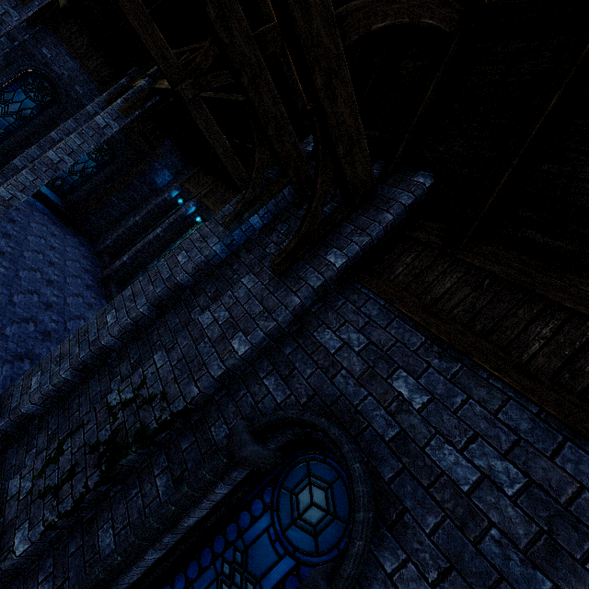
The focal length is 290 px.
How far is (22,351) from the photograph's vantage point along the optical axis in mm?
6875

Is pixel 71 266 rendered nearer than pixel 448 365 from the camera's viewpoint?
No

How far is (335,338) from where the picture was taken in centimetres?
318

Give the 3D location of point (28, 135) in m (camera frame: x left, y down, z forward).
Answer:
(11.86, -7.09, 13.16)

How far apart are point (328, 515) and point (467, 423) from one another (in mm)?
1509

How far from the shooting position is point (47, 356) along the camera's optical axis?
492cm

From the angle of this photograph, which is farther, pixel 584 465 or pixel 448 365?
pixel 448 365

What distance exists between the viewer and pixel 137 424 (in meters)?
3.27

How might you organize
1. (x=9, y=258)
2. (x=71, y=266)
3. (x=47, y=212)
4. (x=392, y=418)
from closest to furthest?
(x=392, y=418), (x=9, y=258), (x=71, y=266), (x=47, y=212)

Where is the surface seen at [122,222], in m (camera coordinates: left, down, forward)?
(9.58, -4.03, 16.44)

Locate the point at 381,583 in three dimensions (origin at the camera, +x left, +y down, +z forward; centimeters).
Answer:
(-58, 194, 197)

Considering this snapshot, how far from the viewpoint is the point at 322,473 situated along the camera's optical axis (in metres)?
2.90

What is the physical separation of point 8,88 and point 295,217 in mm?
16140

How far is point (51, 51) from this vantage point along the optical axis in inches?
484

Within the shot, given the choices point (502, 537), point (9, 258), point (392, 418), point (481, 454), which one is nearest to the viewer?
point (502, 537)

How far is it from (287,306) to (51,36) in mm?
16999

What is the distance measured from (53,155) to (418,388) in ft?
35.1

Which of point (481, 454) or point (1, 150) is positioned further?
point (1, 150)

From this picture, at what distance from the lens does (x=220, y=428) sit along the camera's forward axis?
10.3ft

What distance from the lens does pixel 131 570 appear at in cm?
265

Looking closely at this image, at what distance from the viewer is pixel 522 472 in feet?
6.55

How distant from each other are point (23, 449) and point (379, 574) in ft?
16.6

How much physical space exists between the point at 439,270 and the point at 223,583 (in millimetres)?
3684
